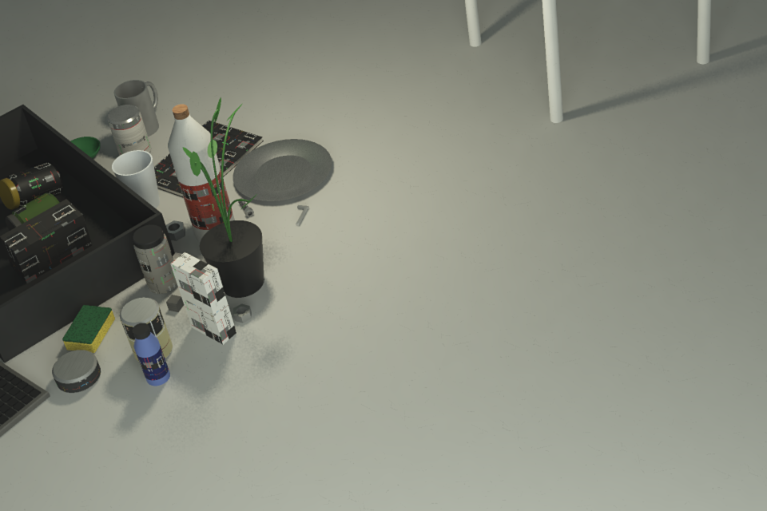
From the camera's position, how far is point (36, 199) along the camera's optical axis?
2732 millimetres

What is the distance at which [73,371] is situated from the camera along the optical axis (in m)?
2.391

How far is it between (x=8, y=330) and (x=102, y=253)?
0.230 meters

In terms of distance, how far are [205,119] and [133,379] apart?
32.57 inches

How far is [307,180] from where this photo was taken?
2.779 meters

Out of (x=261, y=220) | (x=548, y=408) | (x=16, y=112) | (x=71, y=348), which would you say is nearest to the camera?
(x=548, y=408)

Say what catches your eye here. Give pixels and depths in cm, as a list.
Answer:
- bottle [190, 184]: 256.7 cm
- nut [176, 230]: 268.9 cm

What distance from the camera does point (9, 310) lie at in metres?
2.439

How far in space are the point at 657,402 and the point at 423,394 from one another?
40.4 centimetres

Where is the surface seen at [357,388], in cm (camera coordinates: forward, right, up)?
(230.7, -4.6, -23.7)

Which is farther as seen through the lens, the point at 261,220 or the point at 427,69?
the point at 427,69

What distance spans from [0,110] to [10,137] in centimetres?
24.5

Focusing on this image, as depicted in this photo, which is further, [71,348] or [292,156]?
[292,156]

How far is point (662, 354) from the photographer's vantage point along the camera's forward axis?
226.5cm

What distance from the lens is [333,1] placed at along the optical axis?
334.7cm

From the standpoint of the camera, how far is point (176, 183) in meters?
2.829

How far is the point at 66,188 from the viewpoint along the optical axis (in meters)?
2.885

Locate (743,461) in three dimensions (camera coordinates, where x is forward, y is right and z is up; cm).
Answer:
(206.8, 57.5, -33.0)
